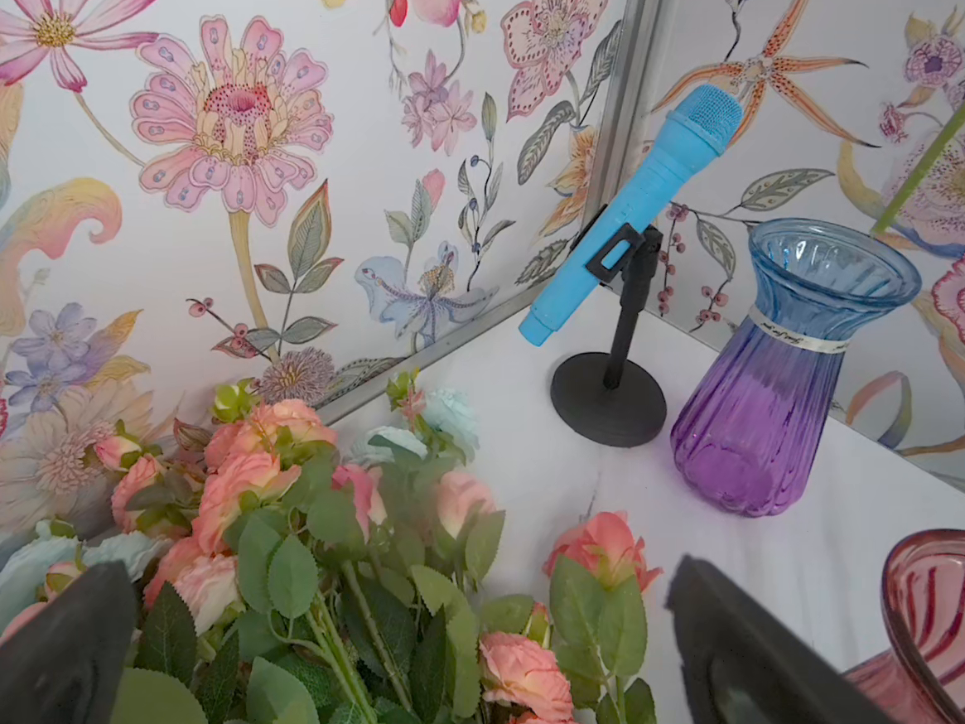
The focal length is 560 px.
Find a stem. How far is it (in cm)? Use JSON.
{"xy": [242, 214], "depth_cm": 43.3}
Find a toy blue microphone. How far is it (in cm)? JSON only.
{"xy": [701, 124], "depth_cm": 40.5}
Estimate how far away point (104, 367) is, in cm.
41.5
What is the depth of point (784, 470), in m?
0.440
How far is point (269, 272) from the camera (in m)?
0.472
